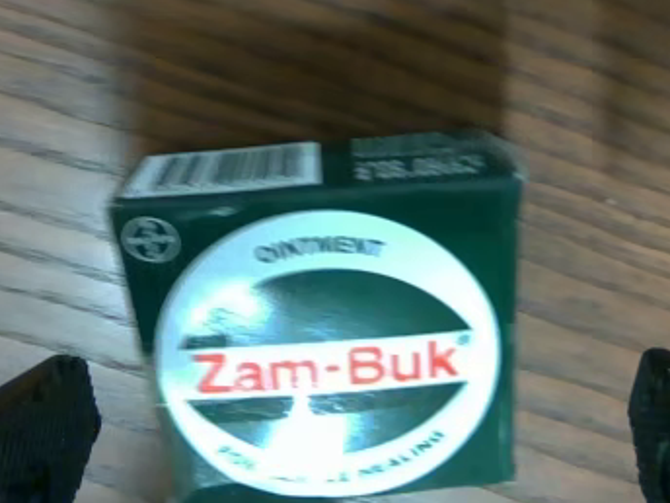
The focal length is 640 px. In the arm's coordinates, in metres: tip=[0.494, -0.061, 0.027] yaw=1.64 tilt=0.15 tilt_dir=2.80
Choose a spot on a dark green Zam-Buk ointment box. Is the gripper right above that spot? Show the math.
Dark green Zam-Buk ointment box: at (318, 256)
Going straight down, the gripper lands at: (338, 356)
Gap right in the image: about -0.003 m
Gap up in the image: about 0.017 m
Image right, in the arm's axes = (cos(yaw), sin(yaw)) = (cos(1.64), sin(1.64)) = (-0.069, 0.998)
Image up, in the arm's axes = (-sin(yaw), cos(yaw)) = (-0.998, -0.069)
Move = gap right * image right + gap up * image up = -0.003 * (-0.069, 0.998) + 0.017 * (-0.998, -0.069) = (-0.017, -0.004) m
Goal = tip + move = (0.494, -0.061) + (-0.017, -0.004) = (0.477, -0.065) m
Length of the move = sqrt((-0.017)^2 + (-0.004)^2) = 0.017 m
Lined up (within 0.02 m)? 0.017 < 0.02, so yes
